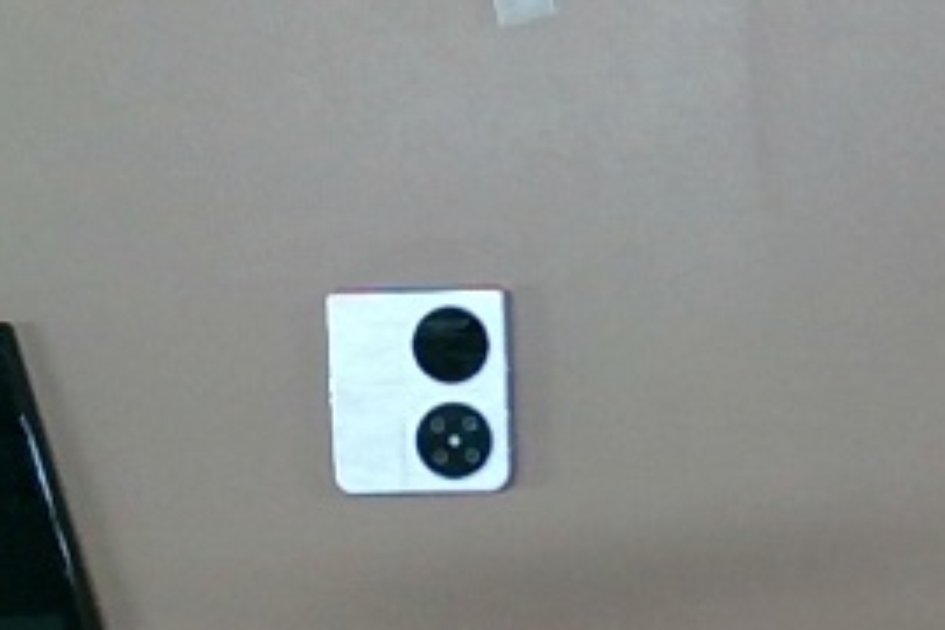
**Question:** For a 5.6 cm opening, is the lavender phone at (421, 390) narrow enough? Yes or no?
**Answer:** No.

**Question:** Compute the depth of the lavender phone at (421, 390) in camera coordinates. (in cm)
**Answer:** Approximately 56.8 cm.

